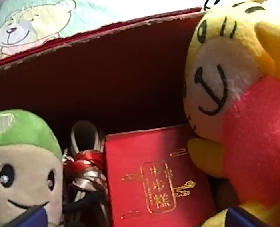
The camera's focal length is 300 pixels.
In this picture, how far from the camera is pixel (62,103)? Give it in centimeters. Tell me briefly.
The camera is 26.4 cm from pixel (62,103).
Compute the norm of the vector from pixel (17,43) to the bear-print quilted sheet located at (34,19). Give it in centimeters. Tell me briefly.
Close to 6.6 cm.
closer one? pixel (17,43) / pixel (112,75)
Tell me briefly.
Pixel (112,75) is closer.
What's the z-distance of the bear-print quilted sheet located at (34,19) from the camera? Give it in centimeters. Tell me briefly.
Looks like 49.6 cm.
